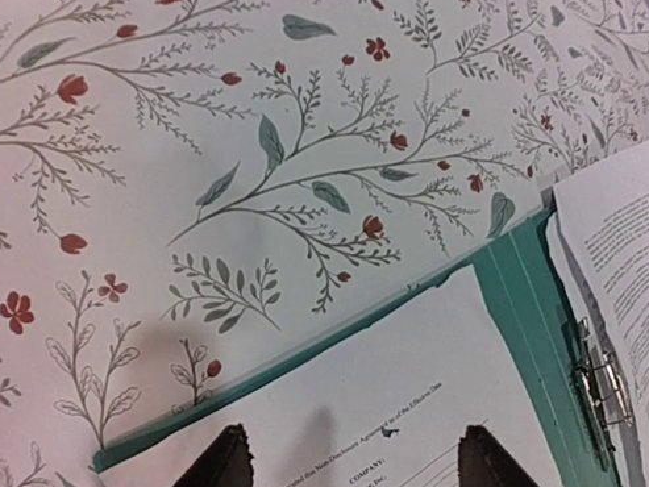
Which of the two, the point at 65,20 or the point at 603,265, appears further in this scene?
the point at 603,265

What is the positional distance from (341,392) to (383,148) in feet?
0.423

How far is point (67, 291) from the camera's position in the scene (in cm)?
17.0

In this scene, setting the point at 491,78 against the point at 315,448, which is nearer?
the point at 315,448

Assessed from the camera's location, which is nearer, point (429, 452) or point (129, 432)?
point (129, 432)

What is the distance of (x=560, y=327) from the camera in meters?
0.260

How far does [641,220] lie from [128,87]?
35.8cm

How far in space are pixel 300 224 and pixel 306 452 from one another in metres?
0.107

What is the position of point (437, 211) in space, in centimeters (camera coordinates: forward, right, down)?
(24.3, 6.3, -1.8)

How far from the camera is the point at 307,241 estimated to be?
0.213 meters

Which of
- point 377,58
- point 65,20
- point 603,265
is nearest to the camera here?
point 65,20

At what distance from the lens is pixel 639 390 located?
10.83 inches

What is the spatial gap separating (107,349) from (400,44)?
0.768 ft

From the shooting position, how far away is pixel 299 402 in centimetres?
19.4

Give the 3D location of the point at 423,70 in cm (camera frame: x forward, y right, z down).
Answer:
(25.9, 6.0, -10.7)

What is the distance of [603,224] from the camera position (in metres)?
0.285

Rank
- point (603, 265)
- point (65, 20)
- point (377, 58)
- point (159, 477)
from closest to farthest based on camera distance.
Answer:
point (159, 477), point (65, 20), point (377, 58), point (603, 265)

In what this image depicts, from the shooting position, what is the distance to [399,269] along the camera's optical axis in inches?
9.00

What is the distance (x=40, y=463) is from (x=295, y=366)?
12.6cm

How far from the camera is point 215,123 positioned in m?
0.207

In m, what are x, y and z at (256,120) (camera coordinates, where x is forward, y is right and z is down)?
(0.215, -0.034, -0.060)

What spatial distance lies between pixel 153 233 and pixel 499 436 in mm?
212

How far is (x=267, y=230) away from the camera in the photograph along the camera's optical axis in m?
0.207
